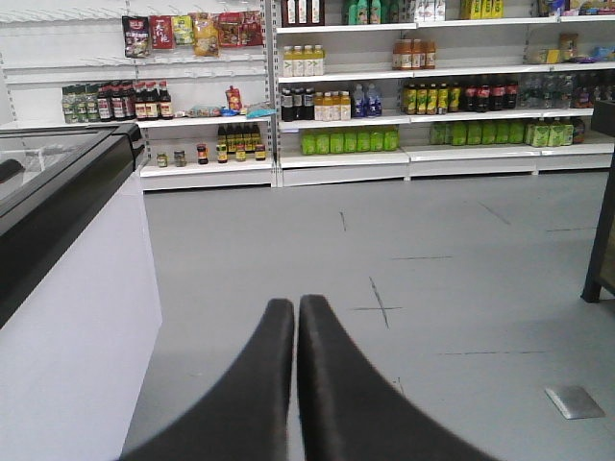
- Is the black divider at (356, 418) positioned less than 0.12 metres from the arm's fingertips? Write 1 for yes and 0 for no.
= 1
